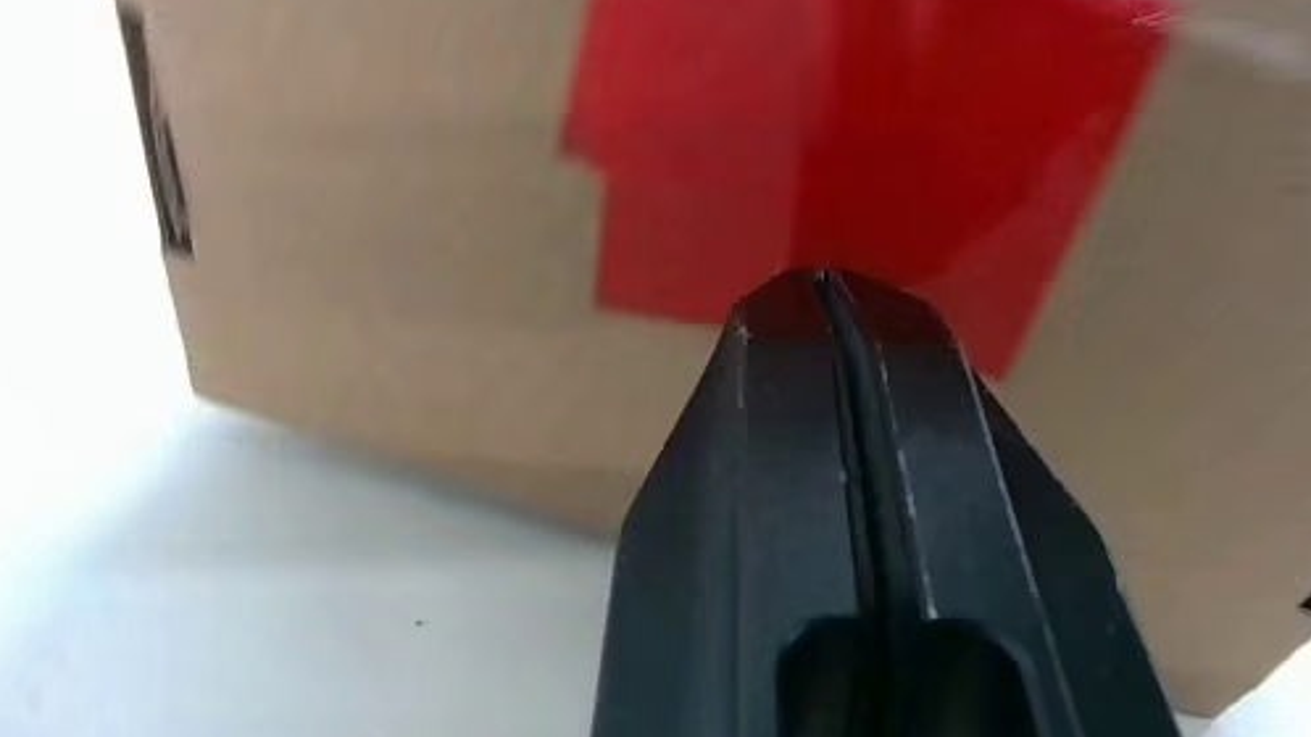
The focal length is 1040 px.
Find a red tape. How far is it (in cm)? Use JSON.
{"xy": [814, 82], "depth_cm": 8.7}
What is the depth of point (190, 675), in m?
0.119
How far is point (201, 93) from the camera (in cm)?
10.3
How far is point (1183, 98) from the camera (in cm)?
8.3
